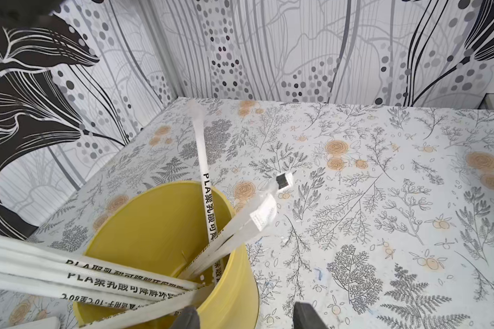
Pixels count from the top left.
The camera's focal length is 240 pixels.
Right or left: which way to slide the gripper toward the yellow cup?
Answer:
left
Would a 200 mm advance of the TCP along its approach vector fall short of the yellow cup? Answer yes or no.
Answer:
no
